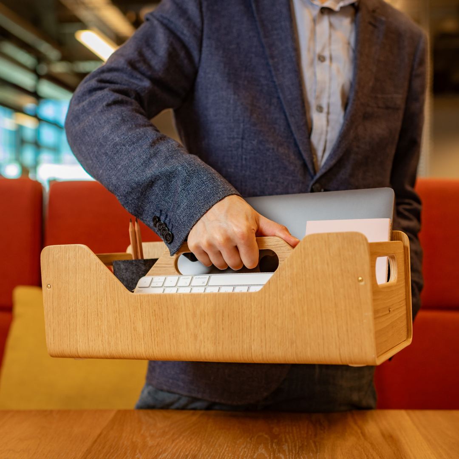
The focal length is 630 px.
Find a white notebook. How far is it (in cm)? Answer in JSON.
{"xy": [360, 227], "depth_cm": 72.8}
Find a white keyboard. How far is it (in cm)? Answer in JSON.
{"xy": [204, 283], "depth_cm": 73.2}
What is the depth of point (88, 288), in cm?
75.2
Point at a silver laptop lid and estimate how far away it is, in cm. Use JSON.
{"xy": [324, 207], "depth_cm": 76.4}
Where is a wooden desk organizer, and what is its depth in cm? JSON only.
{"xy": [236, 325], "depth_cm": 69.6}
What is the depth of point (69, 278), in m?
0.759
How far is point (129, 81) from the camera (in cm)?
96.6
